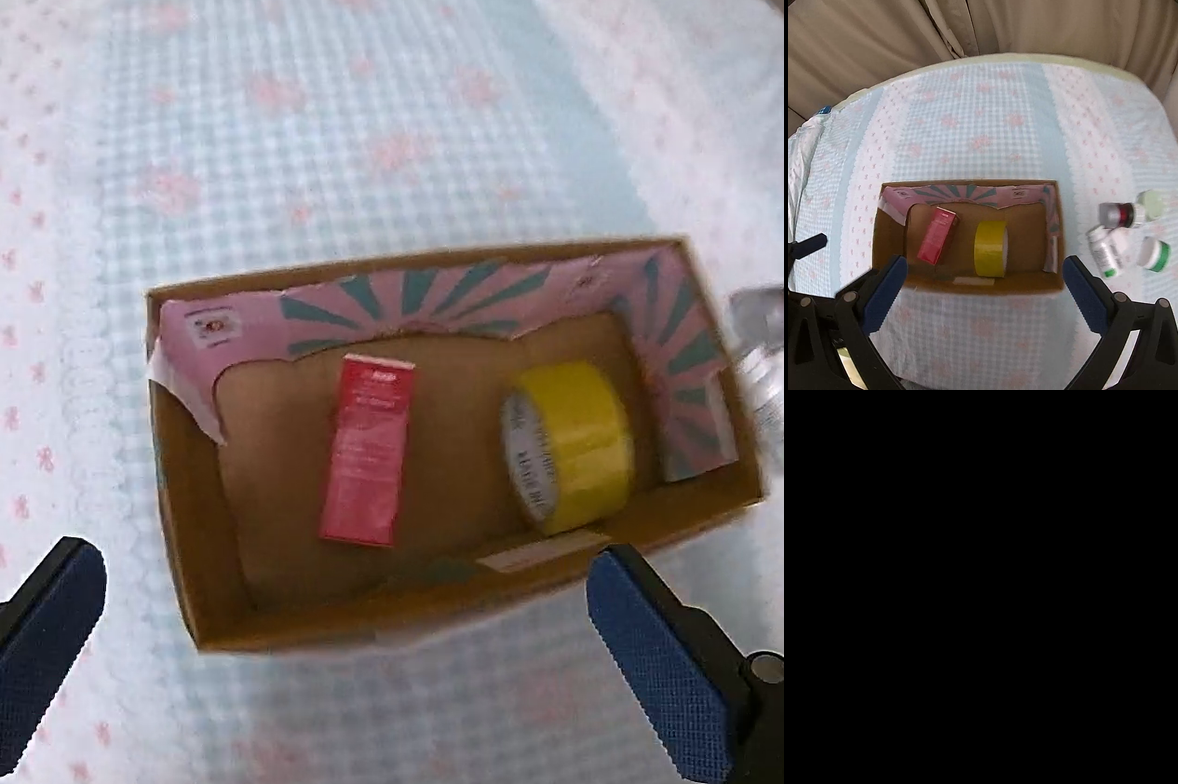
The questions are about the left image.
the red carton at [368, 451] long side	4.3 in
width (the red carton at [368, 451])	1.8 in
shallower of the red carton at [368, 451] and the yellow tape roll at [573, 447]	The yellow tape roll
